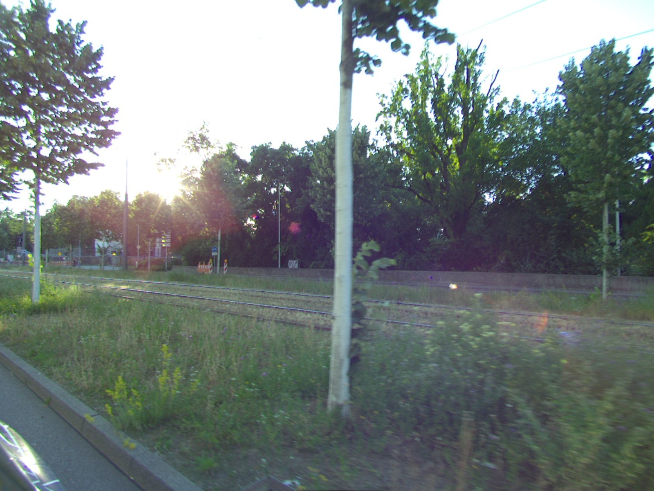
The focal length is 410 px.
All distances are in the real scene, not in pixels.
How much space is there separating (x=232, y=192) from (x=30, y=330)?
1842cm

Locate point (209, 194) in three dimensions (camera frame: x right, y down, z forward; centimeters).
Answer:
(-697, -294, 2448)

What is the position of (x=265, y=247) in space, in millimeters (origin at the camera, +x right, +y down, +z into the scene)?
(-6046, 193, 40428)

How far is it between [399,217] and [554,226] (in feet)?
37.0

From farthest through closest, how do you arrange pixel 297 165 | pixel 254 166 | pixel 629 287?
1. pixel 254 166
2. pixel 297 165
3. pixel 629 287

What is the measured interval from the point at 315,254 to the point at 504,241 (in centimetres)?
1592

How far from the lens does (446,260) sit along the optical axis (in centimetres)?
2694

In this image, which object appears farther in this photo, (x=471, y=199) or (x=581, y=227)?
(x=471, y=199)

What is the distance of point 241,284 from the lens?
19725 millimetres

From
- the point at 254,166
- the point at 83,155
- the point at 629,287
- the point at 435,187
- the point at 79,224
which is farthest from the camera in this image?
the point at 79,224

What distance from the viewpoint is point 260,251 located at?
135 ft

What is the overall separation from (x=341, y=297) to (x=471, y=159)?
15267mm

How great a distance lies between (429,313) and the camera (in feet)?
31.6

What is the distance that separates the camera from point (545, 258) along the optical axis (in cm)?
2329

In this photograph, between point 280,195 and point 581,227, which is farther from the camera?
point 280,195

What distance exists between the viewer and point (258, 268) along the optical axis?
42.6m

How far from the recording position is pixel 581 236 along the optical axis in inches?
889

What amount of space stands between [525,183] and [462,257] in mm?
6316

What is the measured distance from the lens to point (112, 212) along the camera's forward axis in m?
39.0

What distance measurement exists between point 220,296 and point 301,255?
2242cm

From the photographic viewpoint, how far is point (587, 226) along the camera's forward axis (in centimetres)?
2174

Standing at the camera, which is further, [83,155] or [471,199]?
[471,199]

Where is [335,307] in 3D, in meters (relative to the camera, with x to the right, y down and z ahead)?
(0.24, 1.59, 10.77)
